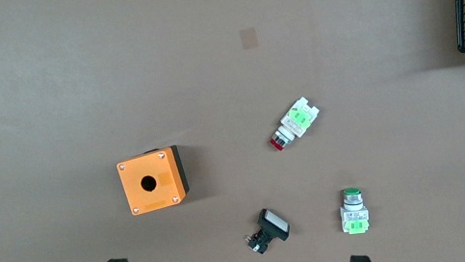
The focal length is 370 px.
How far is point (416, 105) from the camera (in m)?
0.57
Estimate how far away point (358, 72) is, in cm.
56.2
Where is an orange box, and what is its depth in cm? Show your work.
Location: (152, 177)
Opposite edges: (124, 189), (183, 171)
Apparent span = sqrt((183 - 124)^2 + (189 - 171)^2) = 62 px
Actual span: about 8.4 cm
Depth = focal length * actual span / apparent span = 370 * 8.4 / 62 = 50.1 cm
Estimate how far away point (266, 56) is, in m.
0.56
